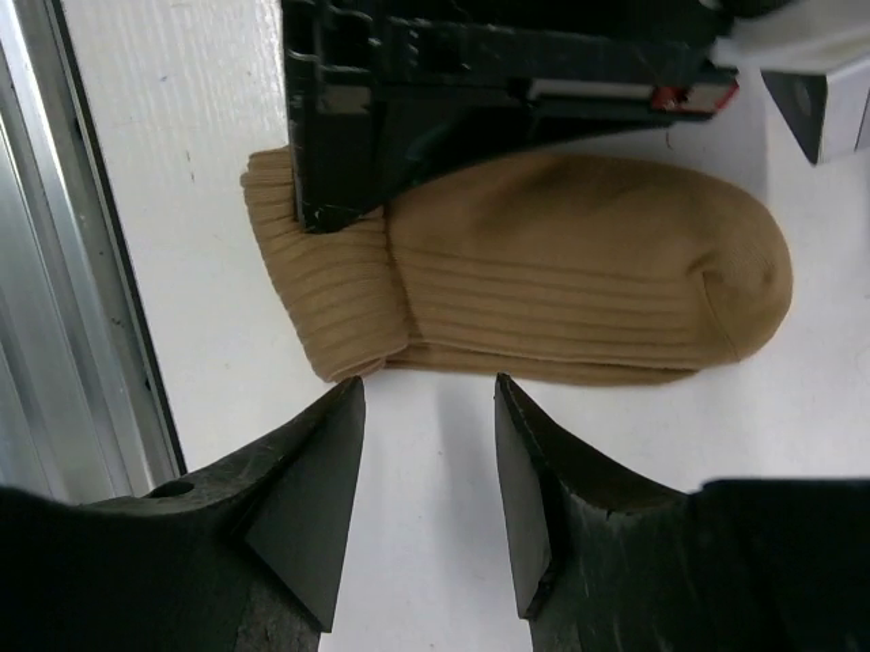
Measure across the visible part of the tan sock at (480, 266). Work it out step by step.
Physical size ≈ 18.4 cm
Edge pixels: (266, 266), (791, 268)
Size in pixels = √((791 - 266)² + (268 - 266)²) = 525 px
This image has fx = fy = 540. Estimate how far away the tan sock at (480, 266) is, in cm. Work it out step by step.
Depth = focal length · physical size / size in pixels = 540 · 18.4 / 525 = 18.9 cm
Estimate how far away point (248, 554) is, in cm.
6.7
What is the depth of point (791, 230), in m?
0.202
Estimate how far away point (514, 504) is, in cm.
10.8
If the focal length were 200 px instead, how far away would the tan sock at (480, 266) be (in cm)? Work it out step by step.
Depth = focal length · physical size / size in pixels = 200 · 18.4 / 525 = 7.0 cm
